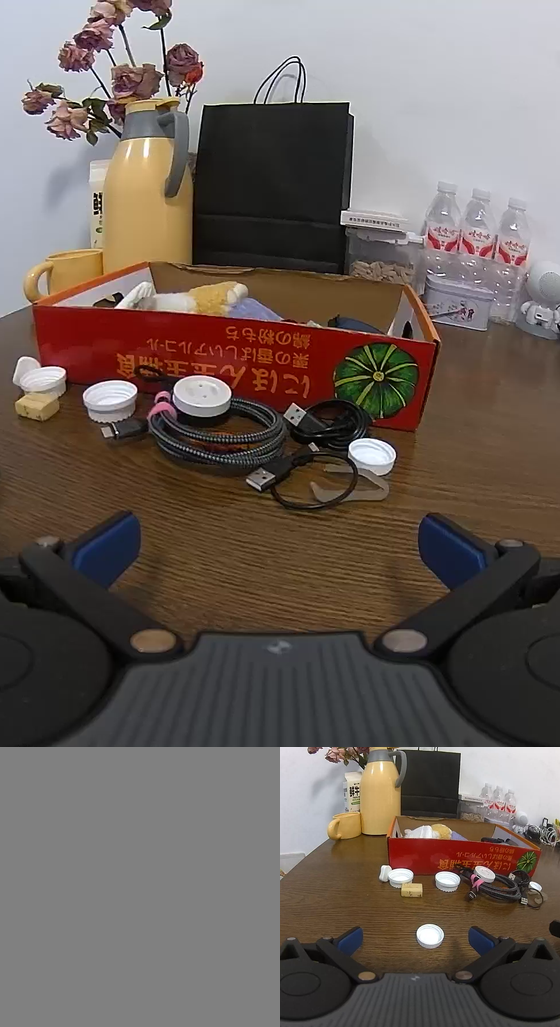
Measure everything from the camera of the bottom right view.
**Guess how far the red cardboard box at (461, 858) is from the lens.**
~28.2 cm.

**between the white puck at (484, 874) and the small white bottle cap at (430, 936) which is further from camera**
The white puck.

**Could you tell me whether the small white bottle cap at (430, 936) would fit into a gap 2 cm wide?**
Nope.

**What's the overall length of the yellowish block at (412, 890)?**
~3.2 cm.

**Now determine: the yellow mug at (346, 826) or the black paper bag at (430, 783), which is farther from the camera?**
The black paper bag.

